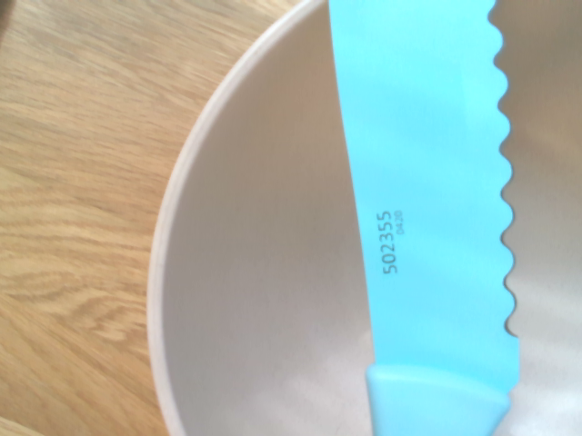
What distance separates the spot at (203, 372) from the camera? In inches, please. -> Its depth is about 7.2 in.
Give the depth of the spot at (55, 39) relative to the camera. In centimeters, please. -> That's 21.6 cm.
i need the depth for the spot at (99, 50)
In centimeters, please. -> Somewhere near 21.6 cm.
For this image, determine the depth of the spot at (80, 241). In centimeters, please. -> Depth: 22.2 cm.
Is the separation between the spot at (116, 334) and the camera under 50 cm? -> Yes.
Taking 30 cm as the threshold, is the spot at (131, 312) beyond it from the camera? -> No.
